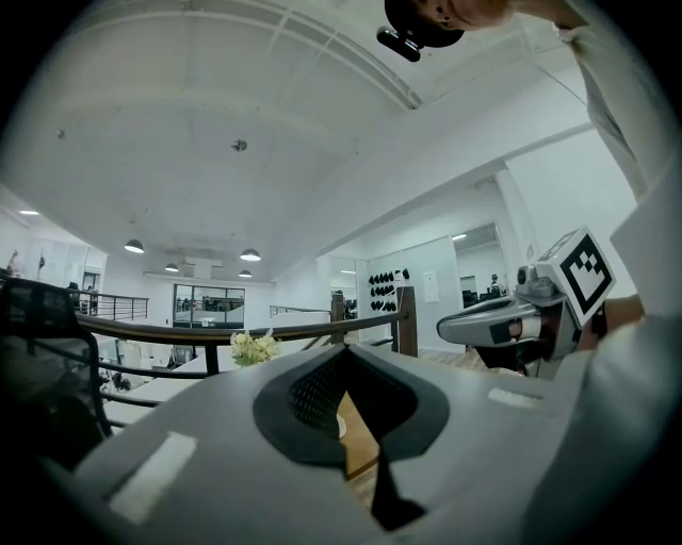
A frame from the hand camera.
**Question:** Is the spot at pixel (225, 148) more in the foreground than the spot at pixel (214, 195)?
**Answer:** Yes

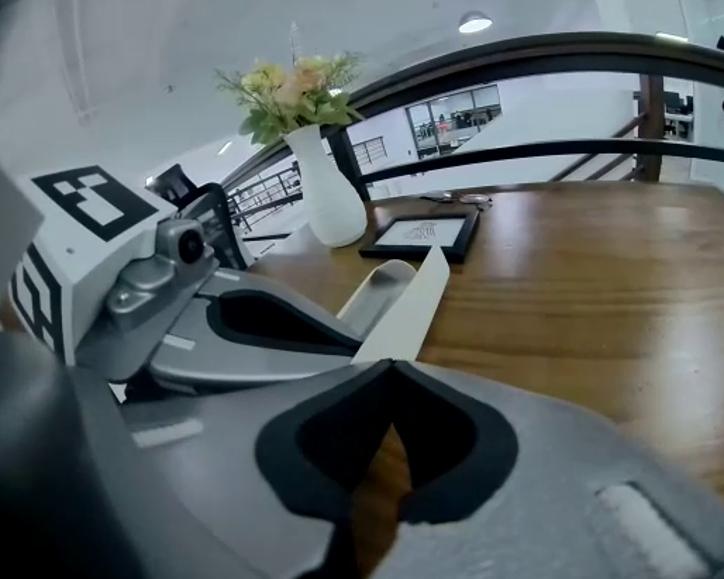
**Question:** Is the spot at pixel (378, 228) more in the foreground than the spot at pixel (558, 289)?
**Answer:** No

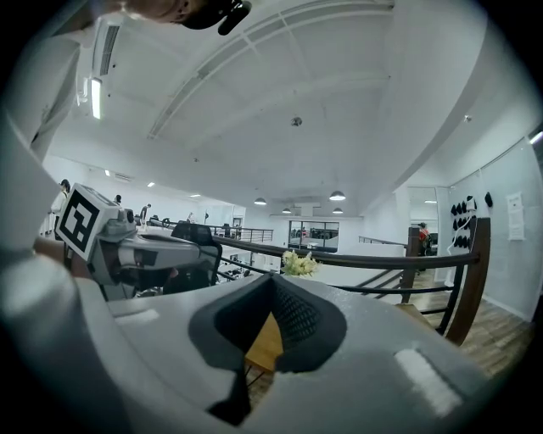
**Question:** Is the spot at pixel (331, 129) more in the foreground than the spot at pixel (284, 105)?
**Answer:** No

